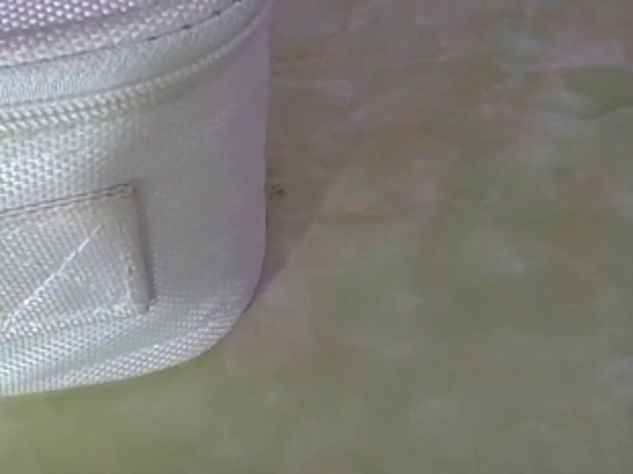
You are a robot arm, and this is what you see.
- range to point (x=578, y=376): 200 mm
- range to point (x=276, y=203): 237 mm
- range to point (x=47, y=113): 122 mm
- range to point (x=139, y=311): 159 mm
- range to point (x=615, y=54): 309 mm
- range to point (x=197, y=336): 181 mm
